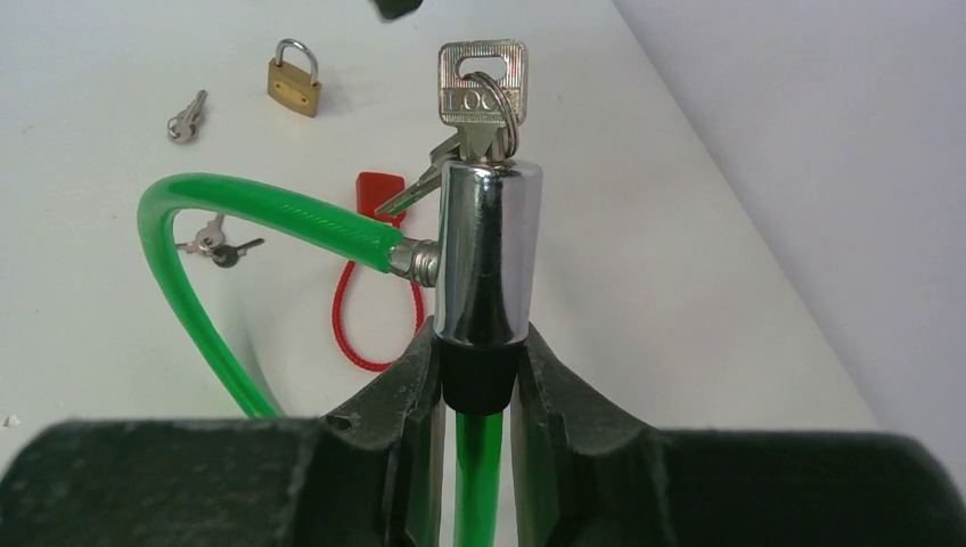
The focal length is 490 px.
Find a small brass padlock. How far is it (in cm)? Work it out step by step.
Pixel: (293, 84)
Edge pixels: (268, 73), (317, 80)
Apparent size = sqrt((317 - 268)^2 + (80 - 73)^2) = 49 px
True size: about 3.7 cm
Depth = focal length * true size / apparent size = 490 * 3.7 / 49 = 37.0 cm
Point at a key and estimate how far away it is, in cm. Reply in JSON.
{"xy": [182, 124], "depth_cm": 32.3}
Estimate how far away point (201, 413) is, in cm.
26.6
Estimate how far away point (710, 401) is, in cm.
41.9
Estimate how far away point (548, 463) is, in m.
0.074
